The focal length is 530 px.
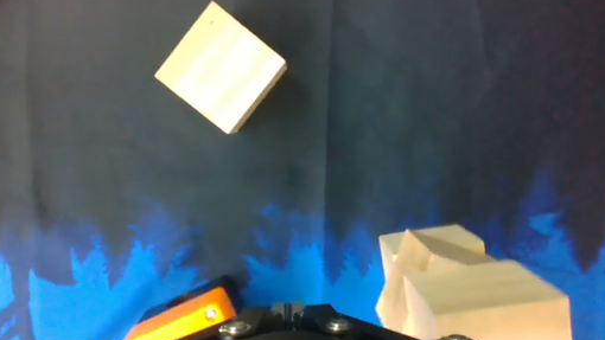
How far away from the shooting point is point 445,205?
1.353 feet

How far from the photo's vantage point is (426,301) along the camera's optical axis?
0.252 metres

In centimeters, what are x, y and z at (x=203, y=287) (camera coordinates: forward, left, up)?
(40.8, 7.5, -8.9)

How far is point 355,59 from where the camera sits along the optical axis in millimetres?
397

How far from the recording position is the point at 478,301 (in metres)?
0.244

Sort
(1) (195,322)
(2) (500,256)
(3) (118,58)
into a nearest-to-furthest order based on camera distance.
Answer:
1. (1) (195,322)
2. (3) (118,58)
3. (2) (500,256)

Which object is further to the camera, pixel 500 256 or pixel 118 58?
pixel 500 256

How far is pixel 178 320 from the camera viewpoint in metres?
0.352

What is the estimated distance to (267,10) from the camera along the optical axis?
39.1cm

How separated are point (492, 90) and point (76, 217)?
1.074 ft

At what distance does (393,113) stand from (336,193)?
0.245 ft

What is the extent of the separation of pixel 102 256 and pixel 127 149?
8.4 cm

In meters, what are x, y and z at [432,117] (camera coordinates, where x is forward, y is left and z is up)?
(0.404, -0.098, 0.039)

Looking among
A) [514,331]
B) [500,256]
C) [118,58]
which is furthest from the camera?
[500,256]

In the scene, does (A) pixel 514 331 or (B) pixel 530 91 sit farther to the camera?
(B) pixel 530 91

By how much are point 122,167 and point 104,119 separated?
3.8cm

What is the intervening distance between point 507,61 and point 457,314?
0.233m

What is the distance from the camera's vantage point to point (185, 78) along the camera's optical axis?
339 mm

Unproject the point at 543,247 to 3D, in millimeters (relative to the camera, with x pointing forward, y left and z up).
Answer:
(418, -186, -59)

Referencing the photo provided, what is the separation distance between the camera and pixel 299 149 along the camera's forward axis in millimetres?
404

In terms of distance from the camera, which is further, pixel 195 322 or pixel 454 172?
pixel 454 172

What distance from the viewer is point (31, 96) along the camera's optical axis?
0.393 meters

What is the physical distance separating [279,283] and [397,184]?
0.120m
